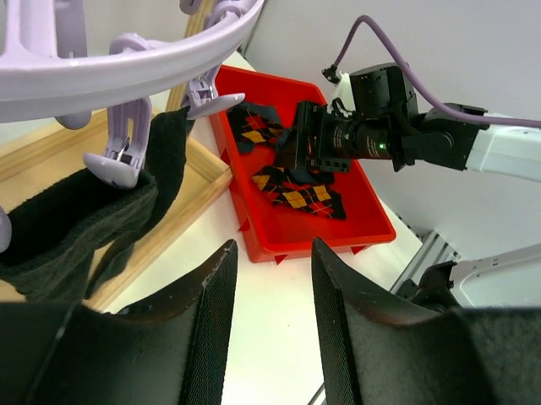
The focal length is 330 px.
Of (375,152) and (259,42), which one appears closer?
(375,152)

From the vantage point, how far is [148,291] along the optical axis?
0.447 m

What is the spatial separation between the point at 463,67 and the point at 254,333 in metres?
0.630

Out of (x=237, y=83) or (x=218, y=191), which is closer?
(x=218, y=191)

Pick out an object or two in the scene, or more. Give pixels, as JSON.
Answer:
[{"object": "lilac hanger", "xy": [127, 74]}, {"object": "black sock", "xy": [165, 148]}]

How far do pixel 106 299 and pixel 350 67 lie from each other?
70.5 cm

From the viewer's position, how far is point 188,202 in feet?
1.792

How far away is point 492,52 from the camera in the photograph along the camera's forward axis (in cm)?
60.9

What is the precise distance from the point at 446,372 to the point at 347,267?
71 millimetres

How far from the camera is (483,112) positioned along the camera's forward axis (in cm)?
37.1

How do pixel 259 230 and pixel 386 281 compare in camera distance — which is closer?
pixel 259 230

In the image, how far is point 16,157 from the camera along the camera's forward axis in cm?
43.6

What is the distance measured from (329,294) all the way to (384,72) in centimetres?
35.8

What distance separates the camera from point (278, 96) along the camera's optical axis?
31.26 inches

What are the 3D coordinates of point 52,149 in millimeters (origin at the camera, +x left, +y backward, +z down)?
(328, -484, -80)

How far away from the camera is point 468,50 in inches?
24.79

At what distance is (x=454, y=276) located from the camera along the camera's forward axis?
1.611 feet

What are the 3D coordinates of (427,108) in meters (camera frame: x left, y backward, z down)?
(-0.329, -0.713, -0.206)
